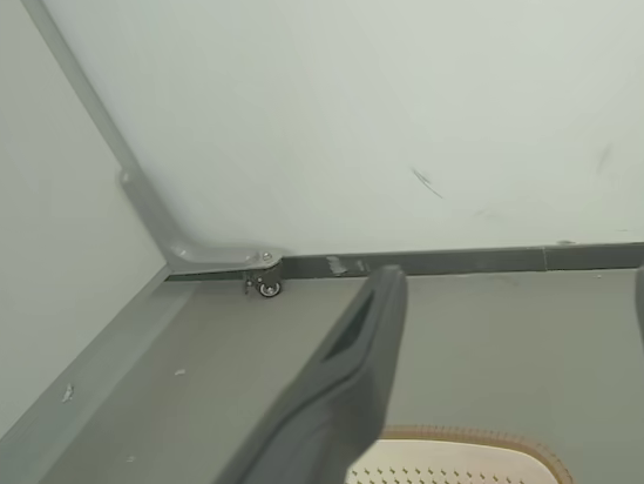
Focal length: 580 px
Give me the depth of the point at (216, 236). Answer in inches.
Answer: 43.6 inches
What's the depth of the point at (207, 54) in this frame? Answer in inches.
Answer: 35.5 inches
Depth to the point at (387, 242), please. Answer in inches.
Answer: 37.8 inches
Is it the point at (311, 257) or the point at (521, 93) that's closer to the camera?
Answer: The point at (521, 93)
